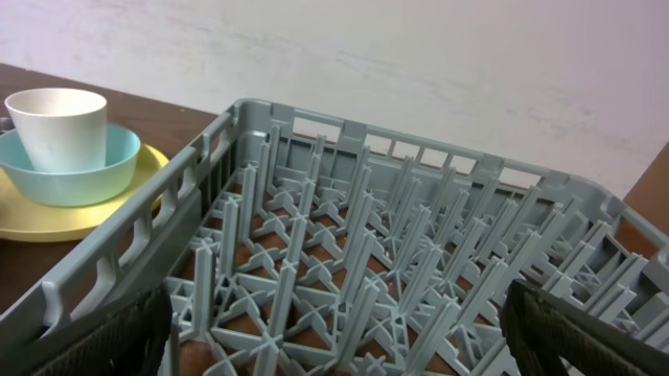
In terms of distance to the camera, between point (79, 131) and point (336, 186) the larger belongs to point (336, 186).
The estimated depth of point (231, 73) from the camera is 0.575 m.
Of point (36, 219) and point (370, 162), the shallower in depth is point (36, 219).
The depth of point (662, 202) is 0.587 m.
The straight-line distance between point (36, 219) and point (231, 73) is 0.365 m.
